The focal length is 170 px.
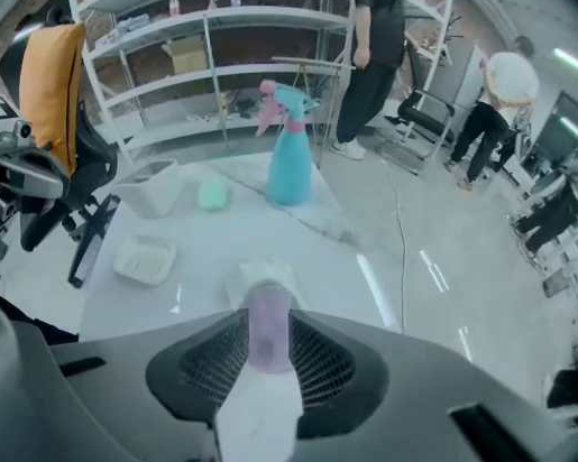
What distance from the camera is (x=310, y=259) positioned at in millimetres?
261

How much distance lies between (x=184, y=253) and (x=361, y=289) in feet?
0.925

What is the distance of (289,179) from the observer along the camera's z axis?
28.0cm

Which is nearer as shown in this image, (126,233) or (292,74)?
(126,233)

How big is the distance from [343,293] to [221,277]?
0.583 ft

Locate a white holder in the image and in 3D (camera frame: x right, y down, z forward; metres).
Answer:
[247,276], at (-0.046, 0.052, 0.184)

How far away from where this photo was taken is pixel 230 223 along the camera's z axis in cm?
28.9

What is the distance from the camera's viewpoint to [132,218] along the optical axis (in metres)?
0.276

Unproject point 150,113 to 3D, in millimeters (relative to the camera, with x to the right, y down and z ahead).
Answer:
(-1496, -1324, 1303)

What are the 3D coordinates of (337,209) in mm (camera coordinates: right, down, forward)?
(95, -43, 331)

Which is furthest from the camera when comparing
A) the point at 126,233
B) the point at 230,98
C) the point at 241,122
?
the point at 230,98

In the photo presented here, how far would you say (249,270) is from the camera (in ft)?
0.611

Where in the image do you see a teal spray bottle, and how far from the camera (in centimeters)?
(289,163), 26.0 centimeters

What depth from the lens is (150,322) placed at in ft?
0.576

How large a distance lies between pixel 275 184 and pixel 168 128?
5.354ft

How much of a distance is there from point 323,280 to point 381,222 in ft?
2.729

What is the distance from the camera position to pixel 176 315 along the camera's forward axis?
0.189 m

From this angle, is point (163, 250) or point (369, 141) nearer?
point (163, 250)

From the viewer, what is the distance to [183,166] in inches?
15.29

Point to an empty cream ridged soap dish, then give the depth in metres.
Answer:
(145, 259), 0.210 metres
